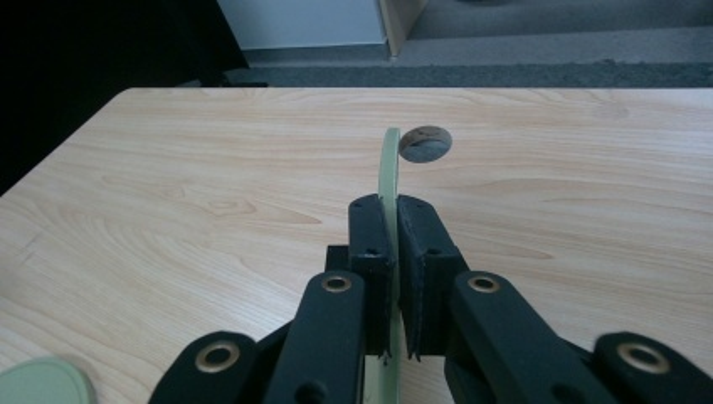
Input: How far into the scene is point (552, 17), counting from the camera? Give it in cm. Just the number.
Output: 137.1
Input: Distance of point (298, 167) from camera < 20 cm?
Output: no
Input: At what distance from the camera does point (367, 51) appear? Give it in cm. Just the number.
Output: 152.9
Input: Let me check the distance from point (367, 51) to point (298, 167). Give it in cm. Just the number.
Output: 131.1
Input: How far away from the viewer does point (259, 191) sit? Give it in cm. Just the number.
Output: 35.9
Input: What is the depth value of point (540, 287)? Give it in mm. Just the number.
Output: 230
